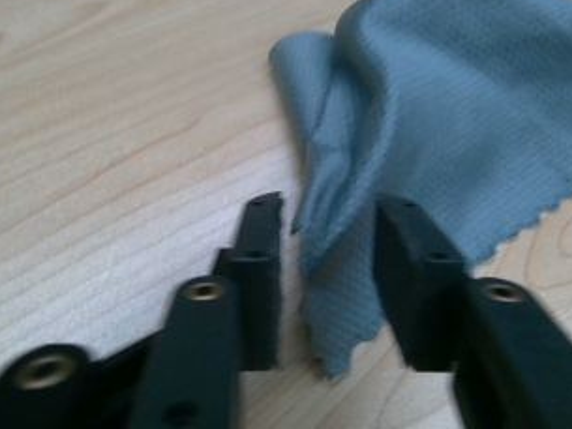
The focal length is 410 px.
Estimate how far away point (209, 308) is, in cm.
6.6
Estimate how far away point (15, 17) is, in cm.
19.1
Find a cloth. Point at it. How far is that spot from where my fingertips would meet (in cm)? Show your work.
Where the fingertips would meet: at (325, 227), depth ≈ 11.2 cm
Cloth: at (462, 98), depth ≈ 16.6 cm
Ahead = object depth − fingertip depth = 16.6 − 11.2 = 5.4 cm
Right of the fingertips ≈ 6.1 cm
Down from the fingertips ≈ -5.0 cm
Straight-line distance = √(ahead² + right² + down²) = √(5.4² + 6.1² + (-5.0)²) = 9.6 cm
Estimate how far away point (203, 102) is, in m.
0.17
